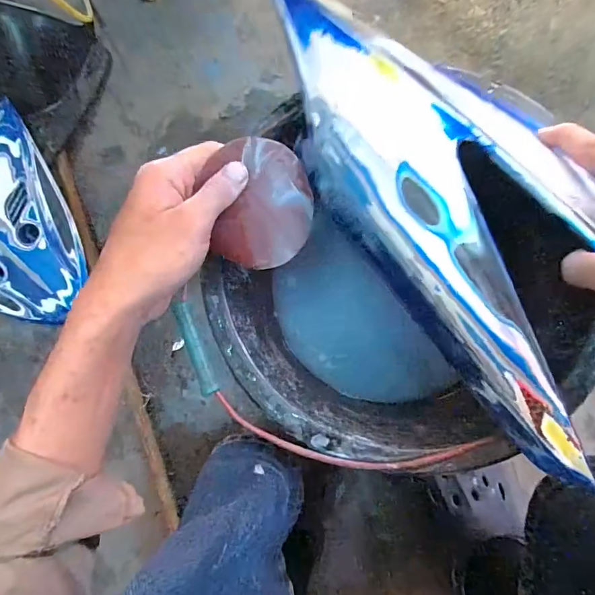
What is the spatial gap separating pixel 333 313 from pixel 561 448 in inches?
10.05

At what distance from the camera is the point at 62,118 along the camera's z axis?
651 mm

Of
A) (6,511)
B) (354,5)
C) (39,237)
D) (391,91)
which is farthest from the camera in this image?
(354,5)

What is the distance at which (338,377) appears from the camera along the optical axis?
0.461m

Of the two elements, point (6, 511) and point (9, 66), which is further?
point (9, 66)

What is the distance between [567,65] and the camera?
24.11 inches

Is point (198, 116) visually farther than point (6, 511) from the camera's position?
Yes

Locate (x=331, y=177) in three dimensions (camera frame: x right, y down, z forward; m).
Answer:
(0.025, -0.088, 0.307)

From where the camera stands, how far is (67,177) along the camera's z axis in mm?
633

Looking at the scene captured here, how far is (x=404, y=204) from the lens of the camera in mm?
279

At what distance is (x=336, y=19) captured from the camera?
304mm

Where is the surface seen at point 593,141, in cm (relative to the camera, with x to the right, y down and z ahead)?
(18.1, -9.5, 25.6)

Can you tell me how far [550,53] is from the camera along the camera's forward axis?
2.018ft

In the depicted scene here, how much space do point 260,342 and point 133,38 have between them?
24.14 inches

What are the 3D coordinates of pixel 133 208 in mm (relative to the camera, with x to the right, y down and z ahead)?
(-100, -54, 256)

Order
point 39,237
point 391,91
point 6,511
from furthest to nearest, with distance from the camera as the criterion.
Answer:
1. point 39,237
2. point 391,91
3. point 6,511

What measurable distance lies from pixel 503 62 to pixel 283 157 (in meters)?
0.505

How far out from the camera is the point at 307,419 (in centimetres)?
31.9

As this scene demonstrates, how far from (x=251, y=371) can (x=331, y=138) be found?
184 millimetres

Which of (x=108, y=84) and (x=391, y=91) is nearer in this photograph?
(x=391, y=91)

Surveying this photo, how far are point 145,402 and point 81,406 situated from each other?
1.166ft

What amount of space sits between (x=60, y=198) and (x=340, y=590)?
662mm

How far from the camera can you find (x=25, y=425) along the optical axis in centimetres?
24.9
